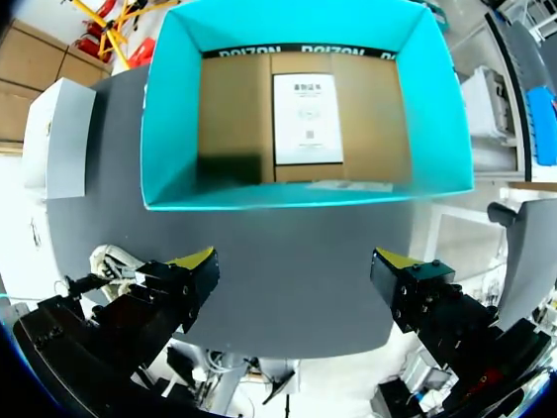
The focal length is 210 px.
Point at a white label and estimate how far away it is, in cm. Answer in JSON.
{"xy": [306, 118], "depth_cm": 34.7}
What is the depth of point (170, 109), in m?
0.25
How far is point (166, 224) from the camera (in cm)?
34.8
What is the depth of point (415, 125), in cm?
31.7
